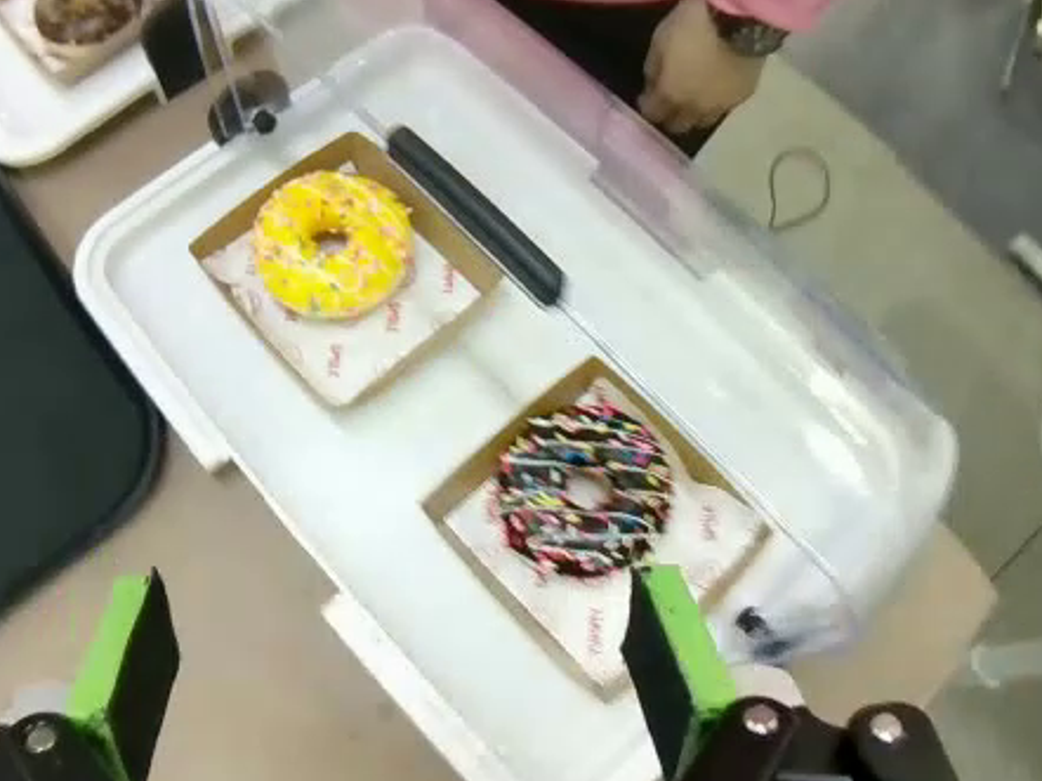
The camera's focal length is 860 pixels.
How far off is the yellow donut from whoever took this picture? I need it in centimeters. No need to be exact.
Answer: About 48 cm
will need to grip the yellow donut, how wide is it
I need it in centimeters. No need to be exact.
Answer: About 9 cm
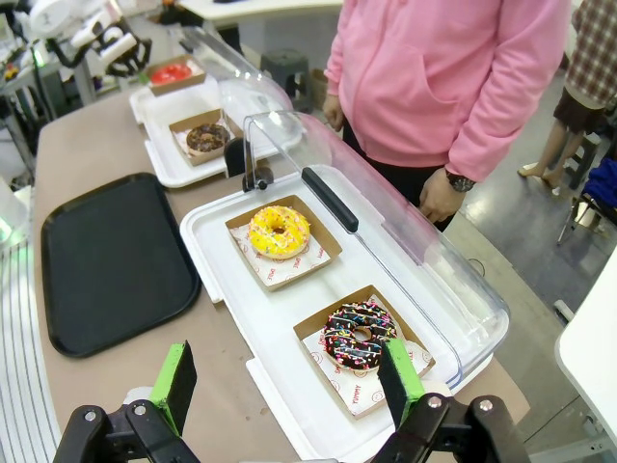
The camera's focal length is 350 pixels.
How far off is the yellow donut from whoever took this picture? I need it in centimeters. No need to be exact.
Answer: About 54 cm
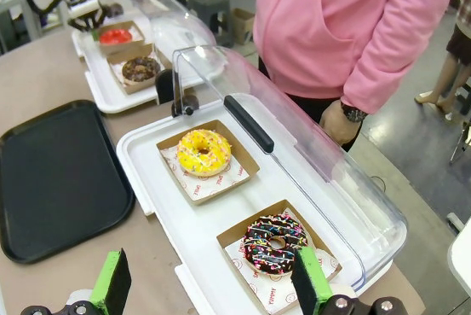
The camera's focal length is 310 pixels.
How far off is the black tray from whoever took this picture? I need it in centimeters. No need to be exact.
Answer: About 51 cm
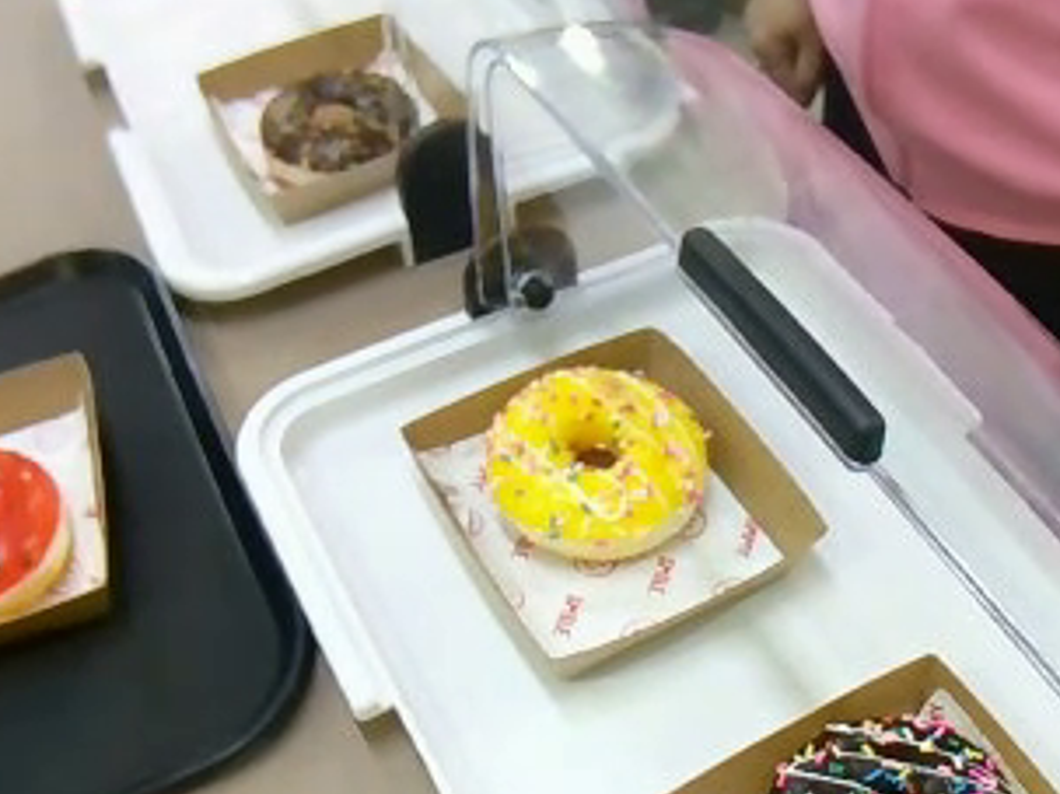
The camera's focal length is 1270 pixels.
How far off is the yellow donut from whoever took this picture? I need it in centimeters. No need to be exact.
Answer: About 54 cm
